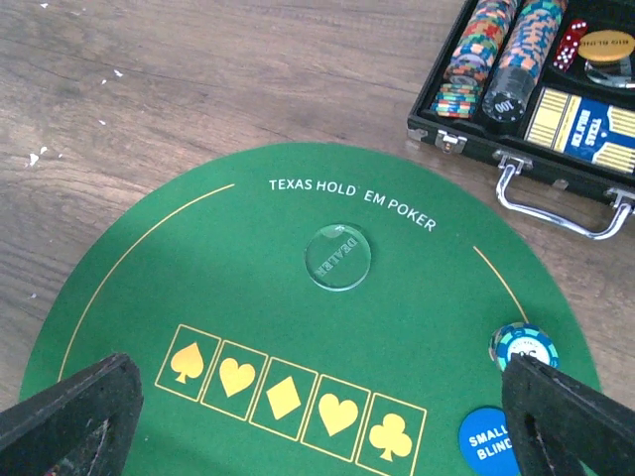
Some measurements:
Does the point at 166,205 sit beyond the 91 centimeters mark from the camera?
No.

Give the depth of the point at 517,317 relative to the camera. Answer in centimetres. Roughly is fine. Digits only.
32

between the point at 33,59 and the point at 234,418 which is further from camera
point at 33,59

